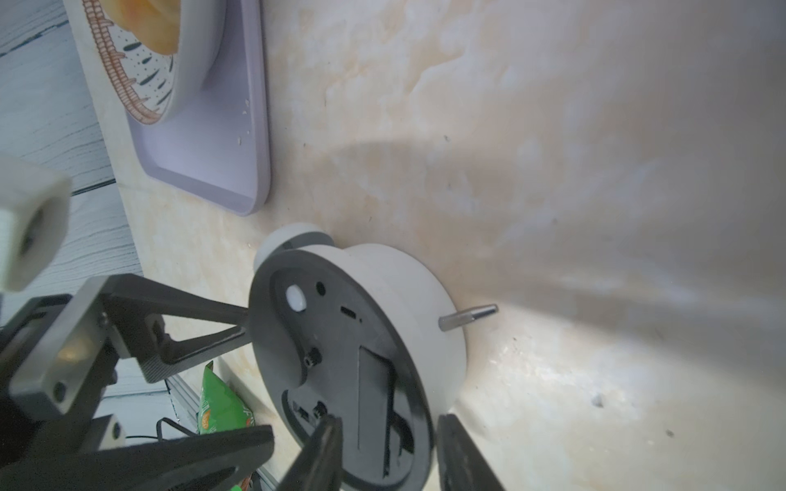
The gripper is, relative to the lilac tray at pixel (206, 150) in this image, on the right.
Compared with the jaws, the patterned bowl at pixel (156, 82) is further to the left in the image.
